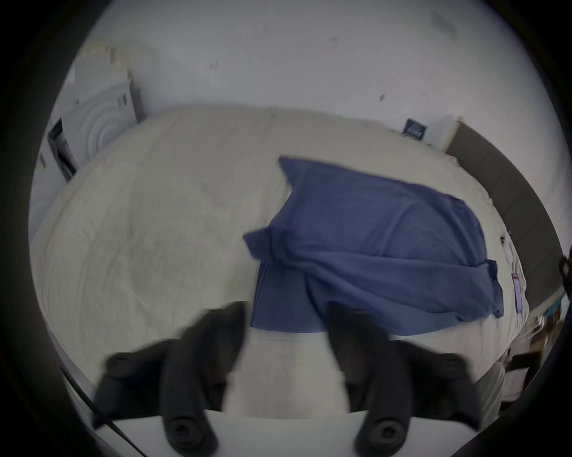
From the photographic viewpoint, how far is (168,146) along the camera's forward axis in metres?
0.38

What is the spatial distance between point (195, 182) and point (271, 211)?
16.7 cm

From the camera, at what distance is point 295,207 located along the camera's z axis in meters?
0.27

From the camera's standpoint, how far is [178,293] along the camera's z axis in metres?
0.17

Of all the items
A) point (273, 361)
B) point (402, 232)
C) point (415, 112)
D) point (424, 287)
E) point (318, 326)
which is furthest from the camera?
point (415, 112)

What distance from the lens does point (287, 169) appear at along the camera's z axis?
1.086ft

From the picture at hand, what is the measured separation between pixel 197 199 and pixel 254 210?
0.349 ft

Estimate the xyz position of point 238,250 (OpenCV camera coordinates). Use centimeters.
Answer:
(-6.4, 2.8, 21.8)

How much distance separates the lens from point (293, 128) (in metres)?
0.50

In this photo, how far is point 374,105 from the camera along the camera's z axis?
736 millimetres

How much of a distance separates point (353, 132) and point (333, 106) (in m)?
0.40

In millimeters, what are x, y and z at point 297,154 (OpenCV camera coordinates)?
(26, -177, 376)

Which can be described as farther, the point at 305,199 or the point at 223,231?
the point at 305,199

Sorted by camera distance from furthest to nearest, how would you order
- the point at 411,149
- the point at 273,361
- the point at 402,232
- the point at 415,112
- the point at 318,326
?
the point at 415,112 > the point at 411,149 > the point at 402,232 > the point at 318,326 > the point at 273,361

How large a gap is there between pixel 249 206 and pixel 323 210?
0.12 meters

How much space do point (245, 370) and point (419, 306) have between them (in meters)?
0.25

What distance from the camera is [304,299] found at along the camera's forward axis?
0.604 ft

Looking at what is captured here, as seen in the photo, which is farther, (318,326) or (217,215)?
(217,215)

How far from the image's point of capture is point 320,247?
0.23m

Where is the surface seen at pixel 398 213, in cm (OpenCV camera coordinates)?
(22.8, -3.3, 29.5)

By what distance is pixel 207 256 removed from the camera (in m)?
0.21

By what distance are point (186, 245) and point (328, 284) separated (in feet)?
0.66

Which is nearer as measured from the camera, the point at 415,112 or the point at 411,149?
the point at 411,149
